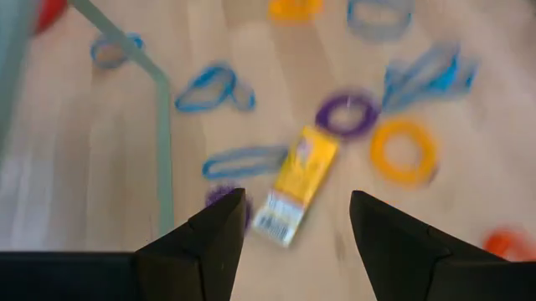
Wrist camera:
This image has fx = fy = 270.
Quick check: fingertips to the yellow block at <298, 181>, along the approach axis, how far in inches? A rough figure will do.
4in
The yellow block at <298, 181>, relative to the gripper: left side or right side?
Right
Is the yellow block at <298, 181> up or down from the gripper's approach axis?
Down
